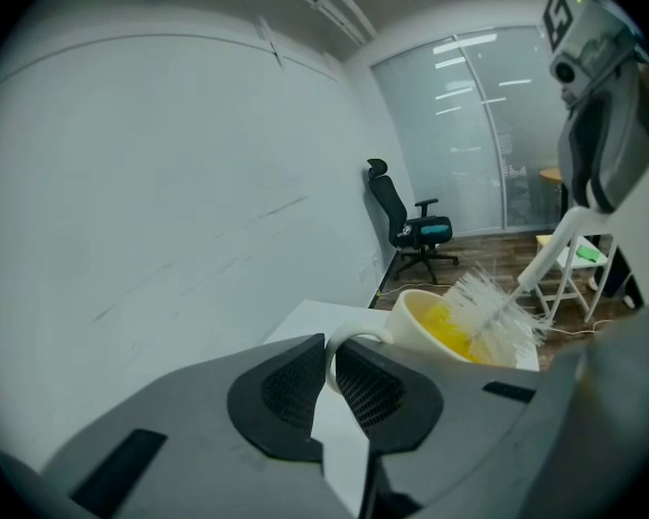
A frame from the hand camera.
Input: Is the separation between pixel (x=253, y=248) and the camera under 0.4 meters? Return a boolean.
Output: False
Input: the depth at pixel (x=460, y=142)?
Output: Approximately 1.35 meters
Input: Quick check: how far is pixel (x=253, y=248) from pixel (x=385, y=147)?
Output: Approximately 2.05 meters
